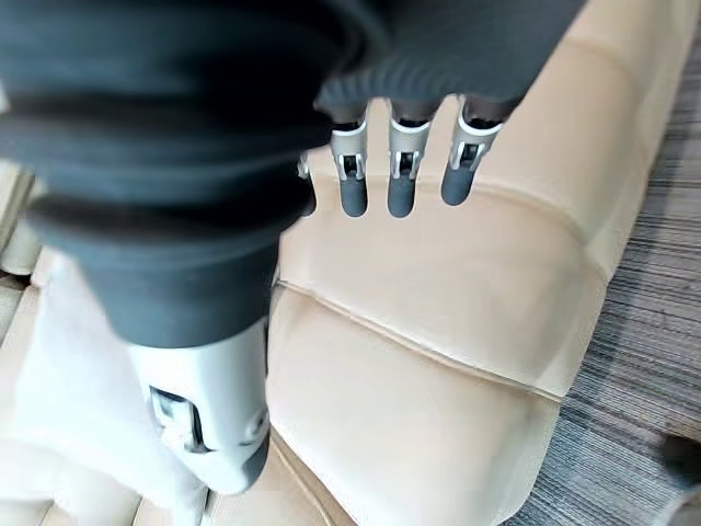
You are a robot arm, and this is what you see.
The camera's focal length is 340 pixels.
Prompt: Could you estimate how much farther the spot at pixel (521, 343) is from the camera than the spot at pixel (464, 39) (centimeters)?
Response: approx. 28.6 cm

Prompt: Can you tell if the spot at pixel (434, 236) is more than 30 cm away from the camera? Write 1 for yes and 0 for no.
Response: 1

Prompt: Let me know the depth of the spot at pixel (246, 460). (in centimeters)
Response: approx. 9.1 cm

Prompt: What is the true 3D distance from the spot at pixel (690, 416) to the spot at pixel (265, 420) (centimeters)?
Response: approx. 66.9 cm

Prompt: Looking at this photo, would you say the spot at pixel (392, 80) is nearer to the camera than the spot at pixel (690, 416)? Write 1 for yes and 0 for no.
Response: 1

